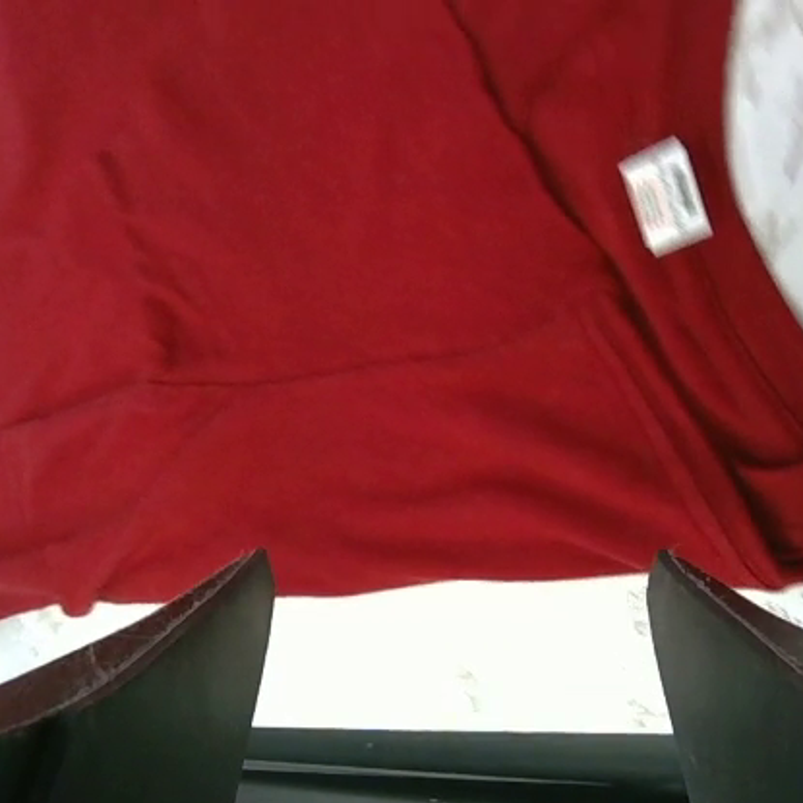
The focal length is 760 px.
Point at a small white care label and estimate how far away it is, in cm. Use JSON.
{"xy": [658, 175], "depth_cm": 22.0}
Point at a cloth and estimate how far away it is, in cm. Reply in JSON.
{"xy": [225, 279], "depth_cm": 32.2}
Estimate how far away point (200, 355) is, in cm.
34.3
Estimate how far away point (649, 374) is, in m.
0.240
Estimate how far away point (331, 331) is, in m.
0.303
